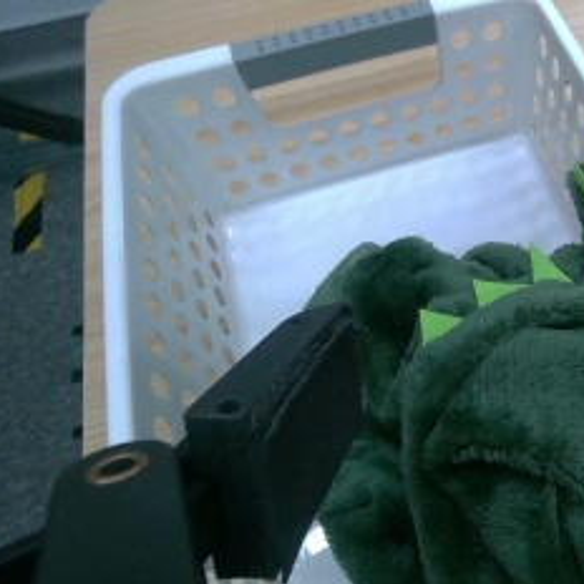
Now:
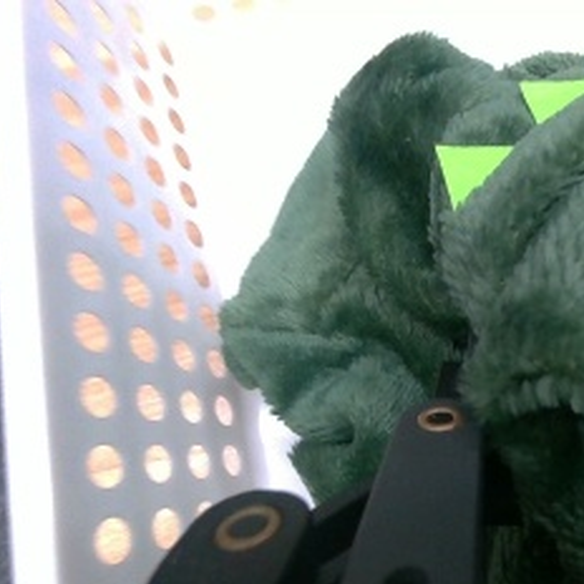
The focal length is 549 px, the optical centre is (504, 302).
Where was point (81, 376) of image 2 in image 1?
hidden
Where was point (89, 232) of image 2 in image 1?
[161, 356]
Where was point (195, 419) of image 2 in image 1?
hidden
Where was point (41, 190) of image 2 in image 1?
[134, 328]
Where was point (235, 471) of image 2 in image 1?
hidden
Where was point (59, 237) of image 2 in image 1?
[144, 361]
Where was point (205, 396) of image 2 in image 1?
hidden
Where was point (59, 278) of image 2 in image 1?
[143, 391]
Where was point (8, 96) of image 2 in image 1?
[115, 265]
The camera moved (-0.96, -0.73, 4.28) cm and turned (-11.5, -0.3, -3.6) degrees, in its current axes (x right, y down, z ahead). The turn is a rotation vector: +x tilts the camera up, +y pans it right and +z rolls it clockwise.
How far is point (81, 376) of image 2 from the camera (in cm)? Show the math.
Same point in image 1: hidden, so can't triangulate
Depth by eye ≈ 10.8 cm
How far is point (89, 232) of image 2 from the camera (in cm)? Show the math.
Same point in image 1: (161, 356)
Lens distortion: small
With the camera's turn undone = (161, 356) rotated by (11.5, 0.3, 3.6) degrees = (164, 224)
Parallax in x = 164 − 89 = 75 px
Pixels from centre = 164 − 504 = -340 px
Depth = (focal length × move right − pixels from centre × move ahead) / parallax = (549 × (-0.96) − (-340) × 4.28) / 75 = (-527.04 − (-1455.2)) / 75 = 928.16 / 75 = 12.4 cm
